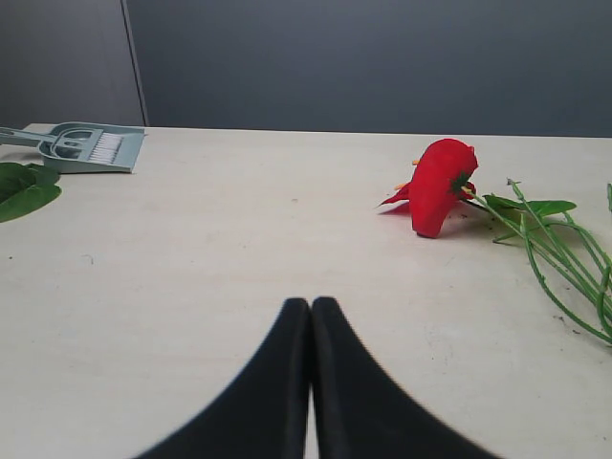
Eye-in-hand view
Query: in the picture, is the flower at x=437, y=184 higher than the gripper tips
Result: yes
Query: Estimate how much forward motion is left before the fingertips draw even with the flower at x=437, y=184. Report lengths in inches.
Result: 12.0 inches
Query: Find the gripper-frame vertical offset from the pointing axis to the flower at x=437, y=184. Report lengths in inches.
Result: down: 2.2 inches
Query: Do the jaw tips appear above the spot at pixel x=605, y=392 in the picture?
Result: yes
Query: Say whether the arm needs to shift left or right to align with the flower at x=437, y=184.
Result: right
